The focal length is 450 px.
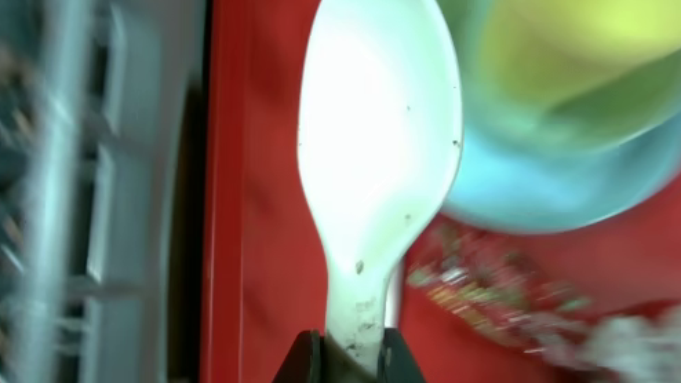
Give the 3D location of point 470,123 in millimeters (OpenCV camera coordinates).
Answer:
(66, -34, 224)

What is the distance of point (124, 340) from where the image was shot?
0.538 feet

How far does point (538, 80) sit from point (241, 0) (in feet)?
0.499

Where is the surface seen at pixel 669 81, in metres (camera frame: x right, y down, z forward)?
(0.136, -0.045, 0.180)

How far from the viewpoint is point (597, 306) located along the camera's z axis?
0.216 m

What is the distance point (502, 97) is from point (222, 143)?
13.9 cm

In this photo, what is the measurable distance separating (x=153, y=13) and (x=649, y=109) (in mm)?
207

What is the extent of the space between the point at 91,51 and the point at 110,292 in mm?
83

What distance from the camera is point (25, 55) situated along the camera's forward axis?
0.771ft

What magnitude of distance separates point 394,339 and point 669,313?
20.1 centimetres

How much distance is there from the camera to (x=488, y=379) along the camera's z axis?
211 mm

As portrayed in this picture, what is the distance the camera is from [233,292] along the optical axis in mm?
216

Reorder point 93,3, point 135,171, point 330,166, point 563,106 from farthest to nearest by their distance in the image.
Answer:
1. point 563,106
2. point 135,171
3. point 93,3
4. point 330,166

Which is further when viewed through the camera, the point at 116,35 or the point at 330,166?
the point at 116,35

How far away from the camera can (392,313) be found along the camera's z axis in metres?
0.215

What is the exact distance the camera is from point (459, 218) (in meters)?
0.222

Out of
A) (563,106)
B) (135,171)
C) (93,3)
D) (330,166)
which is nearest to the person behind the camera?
(330,166)

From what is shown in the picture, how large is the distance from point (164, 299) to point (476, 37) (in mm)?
186

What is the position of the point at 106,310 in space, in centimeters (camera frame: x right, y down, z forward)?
(-8.1, 4.2, 15.7)

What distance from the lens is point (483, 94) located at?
0.220 metres

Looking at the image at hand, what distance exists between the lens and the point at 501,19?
17.7 cm

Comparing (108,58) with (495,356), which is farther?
(495,356)

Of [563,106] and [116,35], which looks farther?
[563,106]
